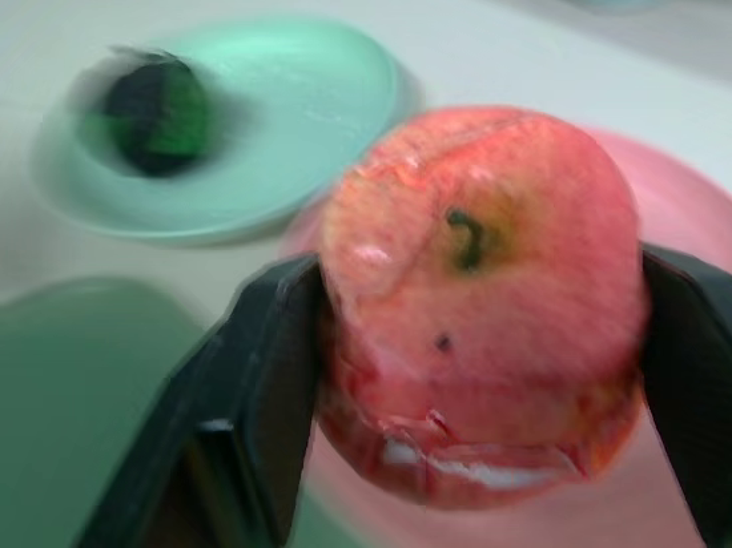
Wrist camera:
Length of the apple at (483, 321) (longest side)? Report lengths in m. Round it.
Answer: 0.07 meters.
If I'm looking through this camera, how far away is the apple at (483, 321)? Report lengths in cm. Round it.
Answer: 8 centimeters.
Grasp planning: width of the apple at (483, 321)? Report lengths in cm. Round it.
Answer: 5 centimeters.
